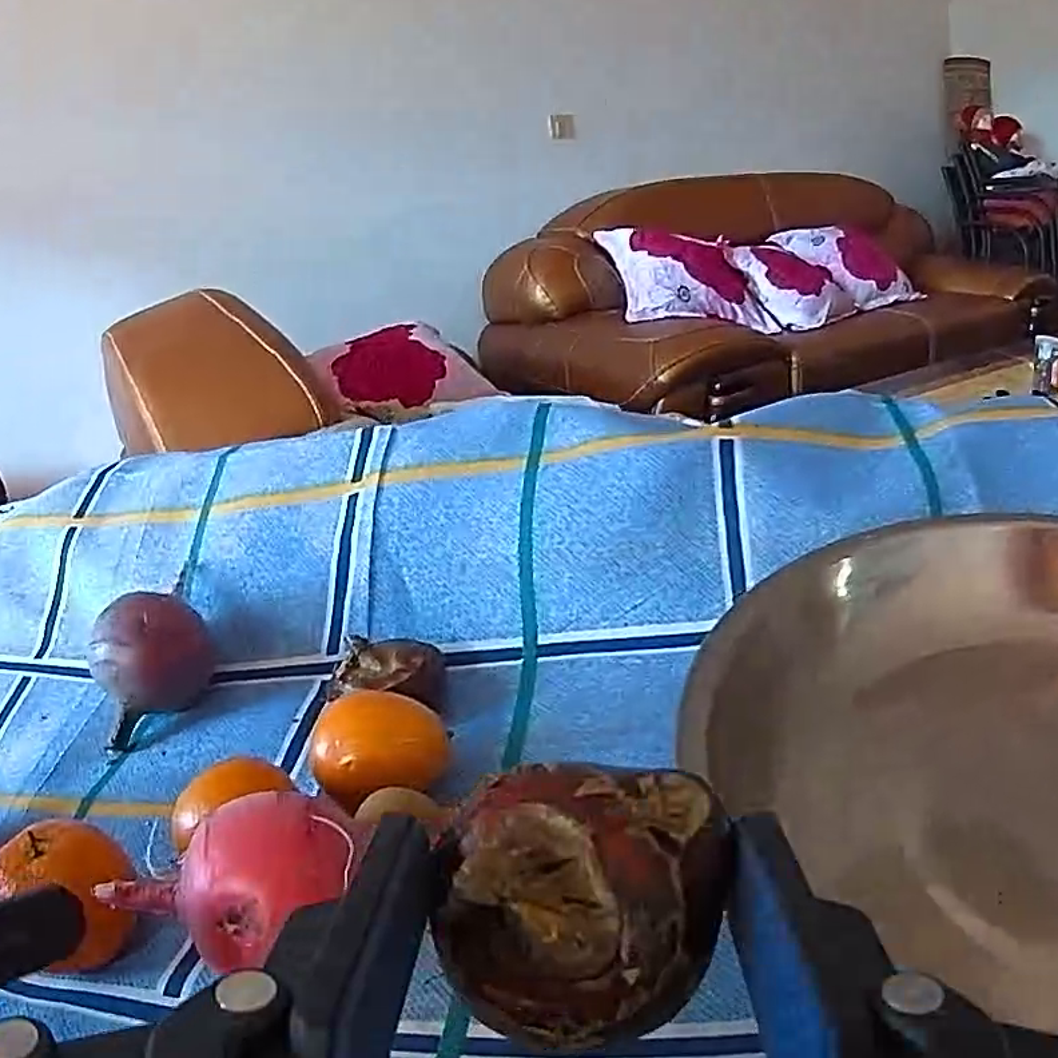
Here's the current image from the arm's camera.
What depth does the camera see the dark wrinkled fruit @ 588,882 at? 10.3 centimeters.
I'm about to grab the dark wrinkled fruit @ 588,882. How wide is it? 3.8 centimeters.
